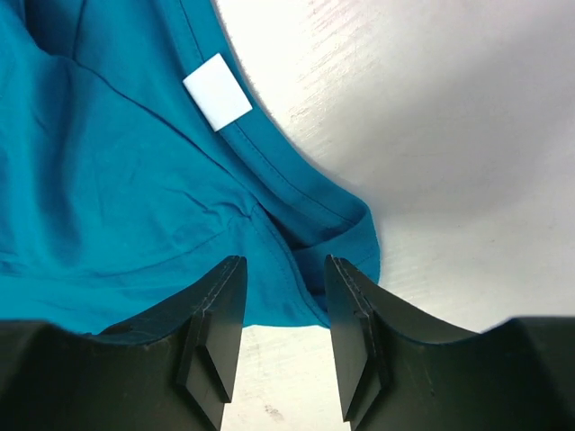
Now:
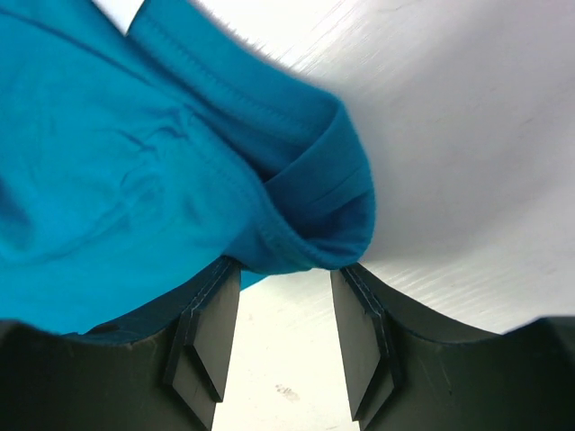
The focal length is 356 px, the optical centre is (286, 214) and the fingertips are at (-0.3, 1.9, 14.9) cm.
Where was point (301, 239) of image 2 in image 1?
[313, 299]
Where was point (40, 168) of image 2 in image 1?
[110, 206]
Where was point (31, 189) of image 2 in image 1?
[97, 219]
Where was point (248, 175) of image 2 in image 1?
[285, 250]
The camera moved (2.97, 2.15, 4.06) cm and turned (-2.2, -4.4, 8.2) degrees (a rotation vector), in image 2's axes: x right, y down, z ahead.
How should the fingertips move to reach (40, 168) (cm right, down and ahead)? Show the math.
Same point in image 1: (110, 206)
Lens distortion: small
Corrected for the turn = (110, 206) rotated by (2.2, 4.4, -8.2) degrees = (142, 215)
Disparity in x = 142 - 40 = 102 px
Pixels from centre = 142 - 286 = -144 px
Depth = (focal length * move right - pixels from centre * move ahead) / disparity = (356 * 2.97 - (-144) * 4.06) / 102 = (1057.32 - (-584.64)) / 102 = 1641.96 / 102 = 16.1 cm
Right of the camera ~ -11.3 cm
Down from the camera ~ -2.1 cm
From the fingertips = (right, down, depth) - fingertips = (-11.3, -2.1, 16.1) - (-0.3, 1.9, 14.9) = (-11.0, -4.0, 1.2) cm
Between the fingers? no
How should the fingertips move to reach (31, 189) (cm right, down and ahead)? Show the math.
Same point in image 1: (97, 219)
Lens distortion: small
Corrected for the turn = (97, 219) rotated by (2.2, 4.4, -8.2) degrees = (132, 229)
Disparity in x = 132 - 31 = 101 px
Pixels from centre = 132 - 286 = -154 px
Depth = (focal length * move right - pixels from centre * move ahead) / disparity = (356 * 2.97 - (-154) * 4.06) / 101 = (1057.32 - (-625.24)) / 101 = 1682.56 / 101 = 16.7 cm
Right of the camera = (x - centre x) * depth / focal length = (31 - 286) * 16.7 / 356 = -12.0 cm
Down from the camera = (y - centre y) * depth / focal length = (189 - 214) * 16.7 / 356 = -1.2 cm
From the fingertips = (right, down, depth) - fingertips = (-12.0, -1.2, 16.7) - (-0.3, 1.9, 14.9) = (-11.7, -3.1, 1.8) cm
Between the fingers? no
